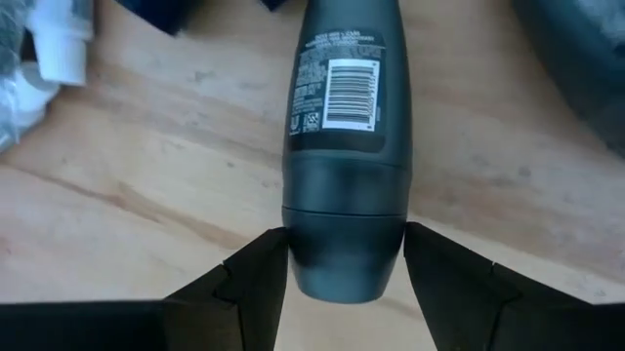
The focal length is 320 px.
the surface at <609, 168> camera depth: 12 cm
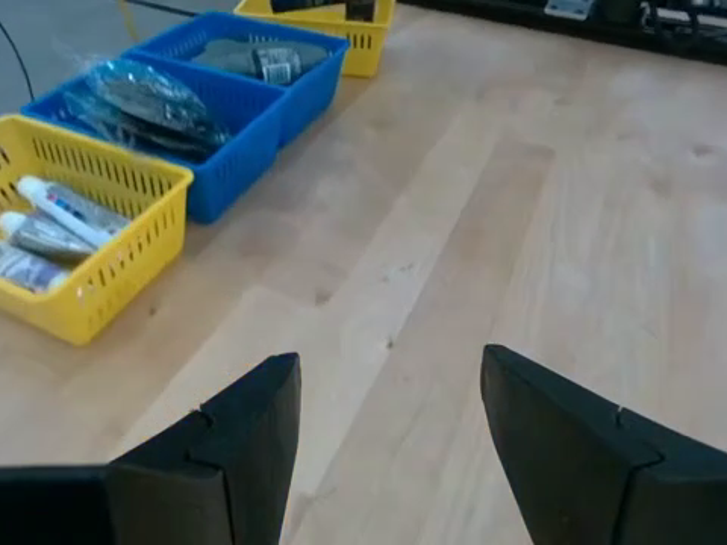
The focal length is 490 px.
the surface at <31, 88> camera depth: 220 cm
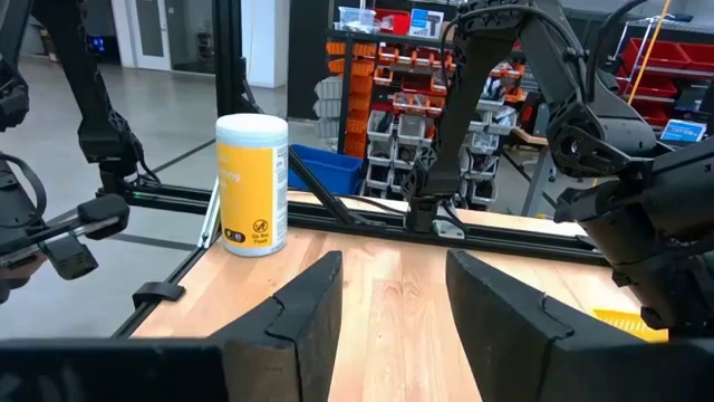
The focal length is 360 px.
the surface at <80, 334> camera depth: 141 cm
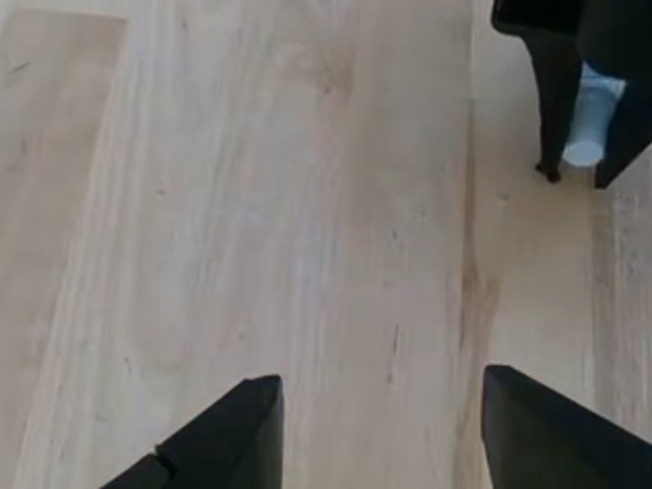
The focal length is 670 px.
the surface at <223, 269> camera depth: 24 cm
